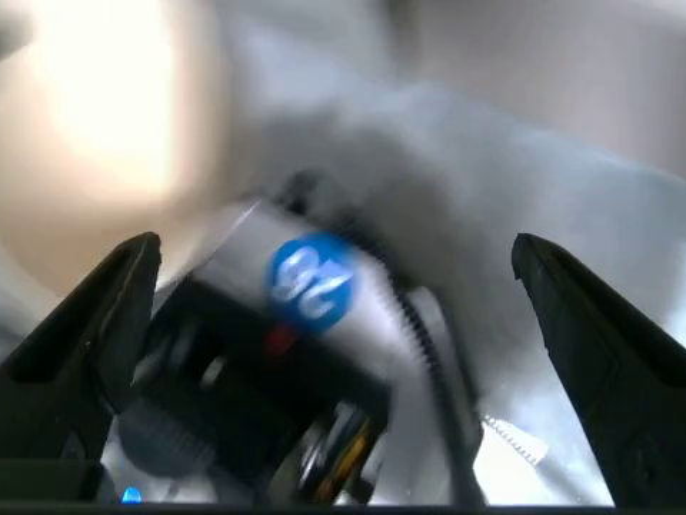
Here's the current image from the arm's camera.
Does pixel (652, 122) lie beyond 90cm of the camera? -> no
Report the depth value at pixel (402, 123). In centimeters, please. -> roughly 66cm
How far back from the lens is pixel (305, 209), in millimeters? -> roughly 514mm
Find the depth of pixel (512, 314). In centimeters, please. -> roughly 64cm
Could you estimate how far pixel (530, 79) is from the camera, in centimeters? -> roughly 47cm
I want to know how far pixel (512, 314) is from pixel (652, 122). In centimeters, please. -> roughly 28cm
